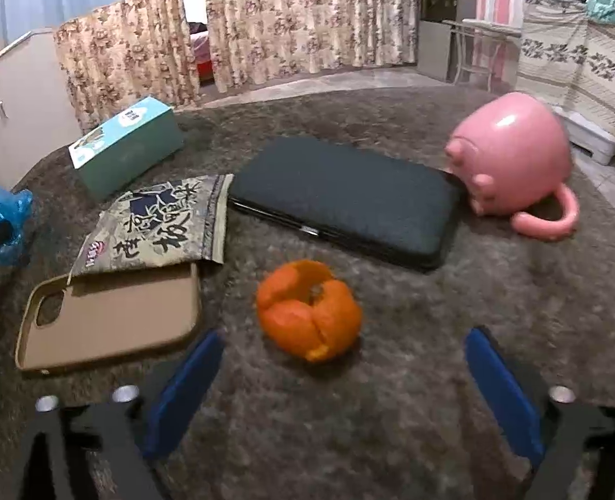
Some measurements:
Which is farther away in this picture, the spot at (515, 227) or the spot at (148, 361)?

It's the spot at (515, 227).

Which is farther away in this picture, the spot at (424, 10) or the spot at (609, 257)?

It's the spot at (424, 10).

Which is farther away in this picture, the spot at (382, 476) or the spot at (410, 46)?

It's the spot at (410, 46).

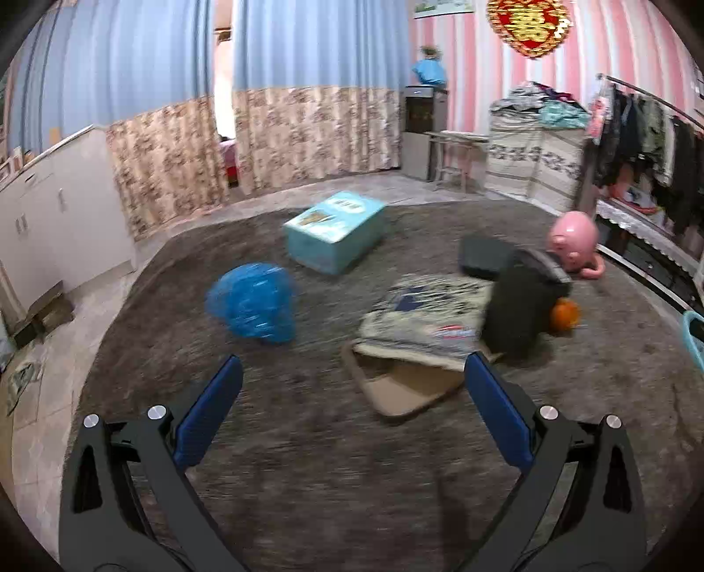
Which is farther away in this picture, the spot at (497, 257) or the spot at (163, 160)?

It's the spot at (163, 160).

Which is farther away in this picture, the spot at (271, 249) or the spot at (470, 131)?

It's the spot at (470, 131).

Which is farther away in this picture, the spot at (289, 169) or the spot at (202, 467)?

It's the spot at (289, 169).

